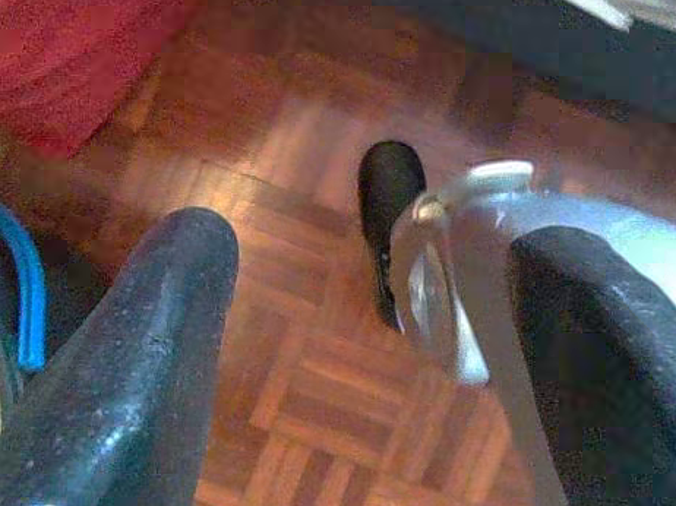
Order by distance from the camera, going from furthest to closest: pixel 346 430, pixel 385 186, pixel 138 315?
pixel 346 430 → pixel 385 186 → pixel 138 315

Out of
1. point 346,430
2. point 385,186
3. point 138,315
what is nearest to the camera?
point 138,315

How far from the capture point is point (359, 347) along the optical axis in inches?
26.11

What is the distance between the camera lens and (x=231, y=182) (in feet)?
2.10

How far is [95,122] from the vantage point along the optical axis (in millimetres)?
599

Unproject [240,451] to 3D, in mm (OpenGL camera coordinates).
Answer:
(-111, -223, -673)

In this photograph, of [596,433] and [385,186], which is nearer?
[596,433]

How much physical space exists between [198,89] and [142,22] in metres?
0.11

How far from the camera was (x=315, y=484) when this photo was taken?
2.222ft

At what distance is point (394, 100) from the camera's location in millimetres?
635

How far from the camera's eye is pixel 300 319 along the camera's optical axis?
65.9 centimetres

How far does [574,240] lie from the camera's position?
0.09 metres

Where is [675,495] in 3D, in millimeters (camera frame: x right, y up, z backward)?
(34, -24, -60)

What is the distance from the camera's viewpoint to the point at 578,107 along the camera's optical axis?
0.64m

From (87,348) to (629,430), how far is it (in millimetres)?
60

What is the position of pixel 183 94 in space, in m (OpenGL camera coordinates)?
(-0.171, 0.175, -0.631)

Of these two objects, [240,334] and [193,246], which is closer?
[193,246]

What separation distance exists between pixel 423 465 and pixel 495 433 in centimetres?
8.8

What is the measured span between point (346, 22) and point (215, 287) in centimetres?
60.0

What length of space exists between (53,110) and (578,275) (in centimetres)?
55.8

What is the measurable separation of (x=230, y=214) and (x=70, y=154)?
0.18m

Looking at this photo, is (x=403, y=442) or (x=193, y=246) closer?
(x=193, y=246)

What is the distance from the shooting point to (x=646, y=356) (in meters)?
0.07
